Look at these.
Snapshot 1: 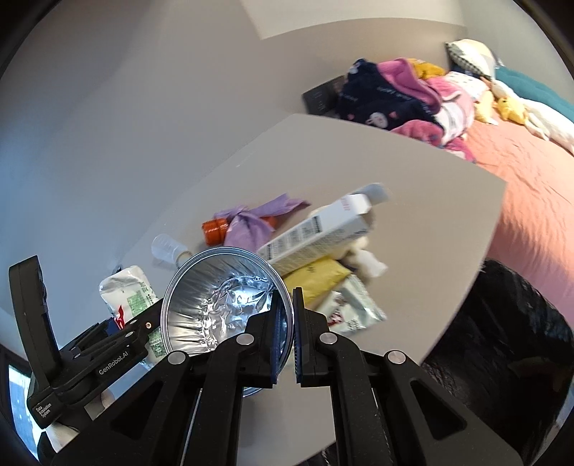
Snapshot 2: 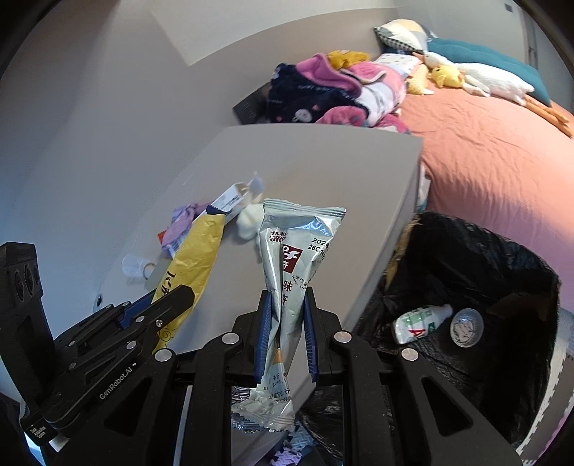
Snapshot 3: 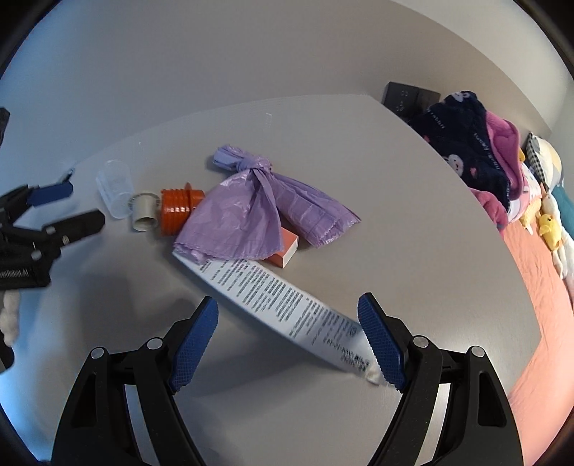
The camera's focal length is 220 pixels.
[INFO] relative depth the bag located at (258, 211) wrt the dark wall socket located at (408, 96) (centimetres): -20.0
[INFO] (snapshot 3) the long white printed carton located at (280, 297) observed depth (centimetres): 12.0
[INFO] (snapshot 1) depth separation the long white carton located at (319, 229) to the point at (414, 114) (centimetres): 18.7
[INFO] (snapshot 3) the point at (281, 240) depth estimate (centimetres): 12.6
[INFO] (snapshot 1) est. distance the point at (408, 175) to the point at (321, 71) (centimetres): 43.9
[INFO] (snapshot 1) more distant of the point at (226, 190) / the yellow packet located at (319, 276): point at (226, 190)
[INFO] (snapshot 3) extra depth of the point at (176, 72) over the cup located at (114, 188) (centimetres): 5.5
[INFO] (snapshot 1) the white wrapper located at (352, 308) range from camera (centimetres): 17.9
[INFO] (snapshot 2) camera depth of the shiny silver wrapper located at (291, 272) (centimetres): 11.7
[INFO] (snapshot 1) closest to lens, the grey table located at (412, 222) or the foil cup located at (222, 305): foil cup
